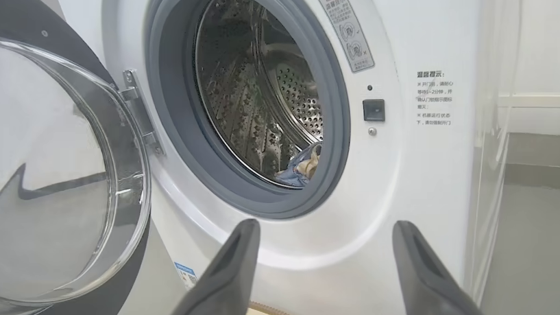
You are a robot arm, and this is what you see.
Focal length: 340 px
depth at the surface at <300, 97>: 27.6 inches
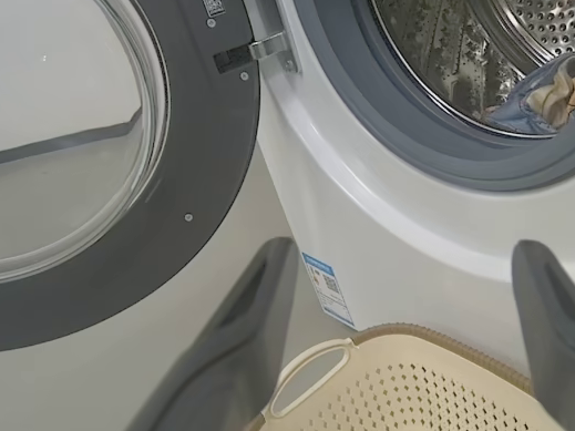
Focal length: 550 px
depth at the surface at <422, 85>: 20.1 inches
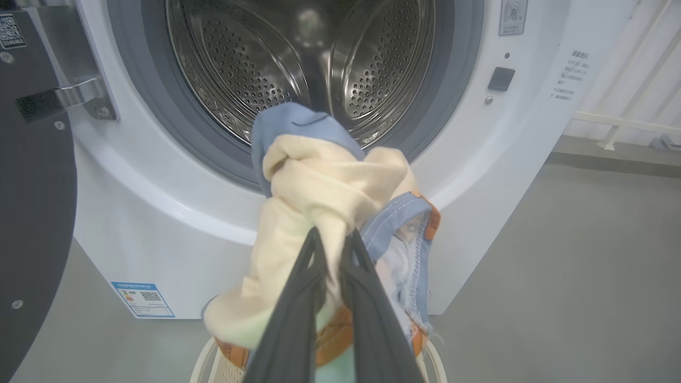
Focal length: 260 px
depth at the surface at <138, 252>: 13.4 inches
